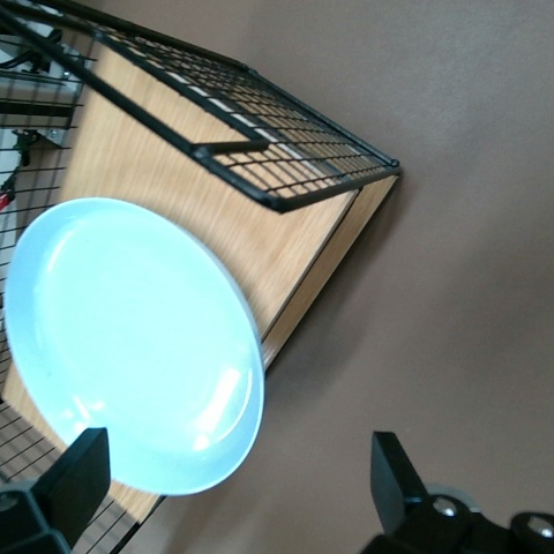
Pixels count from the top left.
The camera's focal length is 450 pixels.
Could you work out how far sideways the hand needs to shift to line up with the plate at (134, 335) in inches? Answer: Centering the tool tip on the plate at (134, 335) calls for a sideways translation of 3.0 inches to the left.
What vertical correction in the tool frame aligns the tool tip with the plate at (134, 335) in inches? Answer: Looking through the wrist camera, the vertical separation between the gripper's forward line and the plate at (134, 335) is 0.4 inches up.
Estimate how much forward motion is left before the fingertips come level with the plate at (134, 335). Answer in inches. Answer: The forward distance from the fingertips along the gripper's axis to the plate at (134, 335) is 4.7 inches.
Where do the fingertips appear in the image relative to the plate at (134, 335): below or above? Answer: In the image, the fingertips are below the plate at (134, 335).
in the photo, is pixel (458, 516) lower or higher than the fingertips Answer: Pixel (458, 516) is lower in the photo.
